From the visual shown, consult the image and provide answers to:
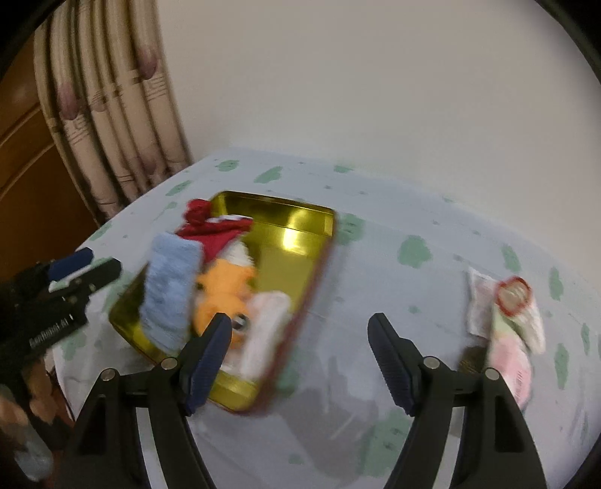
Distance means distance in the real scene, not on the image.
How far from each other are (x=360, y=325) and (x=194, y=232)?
0.196 metres

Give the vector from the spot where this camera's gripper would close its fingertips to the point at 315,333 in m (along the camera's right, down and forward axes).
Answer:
(0.015, 0.039, 0.088)

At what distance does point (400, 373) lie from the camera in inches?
2.75

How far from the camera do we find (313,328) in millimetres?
221

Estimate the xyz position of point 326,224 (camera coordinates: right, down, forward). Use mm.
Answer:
(34, -39, 288)

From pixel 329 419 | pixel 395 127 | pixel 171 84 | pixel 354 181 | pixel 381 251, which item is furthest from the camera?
pixel 171 84

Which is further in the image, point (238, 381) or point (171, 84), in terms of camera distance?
point (171, 84)

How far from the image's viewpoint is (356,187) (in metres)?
0.389

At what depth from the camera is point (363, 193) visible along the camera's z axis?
1.228 ft

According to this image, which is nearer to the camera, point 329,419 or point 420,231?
point 329,419

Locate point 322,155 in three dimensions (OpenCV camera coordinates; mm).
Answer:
(51, -209, 453)

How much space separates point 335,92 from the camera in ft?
1.115

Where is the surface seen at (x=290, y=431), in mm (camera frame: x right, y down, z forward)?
(-7, 146, 152)

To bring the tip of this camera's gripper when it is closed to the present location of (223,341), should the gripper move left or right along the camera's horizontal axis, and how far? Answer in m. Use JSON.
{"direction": "left", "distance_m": 0.035}

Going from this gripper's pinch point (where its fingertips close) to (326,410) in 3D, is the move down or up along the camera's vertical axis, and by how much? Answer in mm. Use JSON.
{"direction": "down", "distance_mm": 94}

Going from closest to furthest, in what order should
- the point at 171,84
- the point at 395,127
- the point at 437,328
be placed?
1. the point at 437,328
2. the point at 395,127
3. the point at 171,84

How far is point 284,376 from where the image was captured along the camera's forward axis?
0.189 meters

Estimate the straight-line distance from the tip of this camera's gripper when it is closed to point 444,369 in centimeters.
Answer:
8.3

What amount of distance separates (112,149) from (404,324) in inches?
34.25

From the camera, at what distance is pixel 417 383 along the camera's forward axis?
62 mm

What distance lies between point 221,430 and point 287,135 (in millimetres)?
527

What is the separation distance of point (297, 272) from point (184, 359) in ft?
0.672

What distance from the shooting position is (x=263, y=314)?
176 millimetres

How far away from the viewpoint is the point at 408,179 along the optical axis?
376 millimetres

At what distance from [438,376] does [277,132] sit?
53.5 cm

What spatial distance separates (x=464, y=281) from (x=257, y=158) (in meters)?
0.489

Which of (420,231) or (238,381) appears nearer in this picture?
(238,381)
